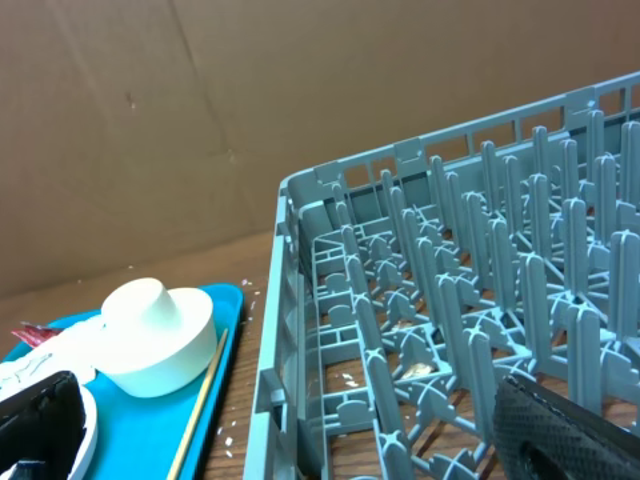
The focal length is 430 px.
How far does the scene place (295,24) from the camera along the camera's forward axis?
1.712 ft

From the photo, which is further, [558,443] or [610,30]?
[610,30]

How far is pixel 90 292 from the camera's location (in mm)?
628

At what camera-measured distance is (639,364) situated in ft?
0.92

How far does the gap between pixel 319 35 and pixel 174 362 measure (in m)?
0.41

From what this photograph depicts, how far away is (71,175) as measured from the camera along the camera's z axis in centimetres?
60.7

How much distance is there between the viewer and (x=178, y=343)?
0.36 m

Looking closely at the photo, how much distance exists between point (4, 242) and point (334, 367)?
612mm

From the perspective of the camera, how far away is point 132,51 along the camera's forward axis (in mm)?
531

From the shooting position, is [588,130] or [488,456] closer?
[488,456]

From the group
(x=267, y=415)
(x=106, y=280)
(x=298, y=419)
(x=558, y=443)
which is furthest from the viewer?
(x=106, y=280)

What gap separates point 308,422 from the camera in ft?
0.84

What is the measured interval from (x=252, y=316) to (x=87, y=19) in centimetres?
42.2

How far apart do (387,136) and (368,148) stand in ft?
0.10

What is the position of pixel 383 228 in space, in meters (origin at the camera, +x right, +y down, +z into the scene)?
(0.072, -0.013, 0.508)

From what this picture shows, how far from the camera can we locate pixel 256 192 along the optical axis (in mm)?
622

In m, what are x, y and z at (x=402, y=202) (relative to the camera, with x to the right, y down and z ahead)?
(0.086, -0.041, 0.470)

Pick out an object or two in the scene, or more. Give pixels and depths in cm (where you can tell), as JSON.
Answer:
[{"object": "stick", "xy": [203, 387], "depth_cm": 36.4}, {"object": "upturned bowl", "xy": [159, 339], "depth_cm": 36.3}, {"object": "rack wall", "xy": [304, 279]}]
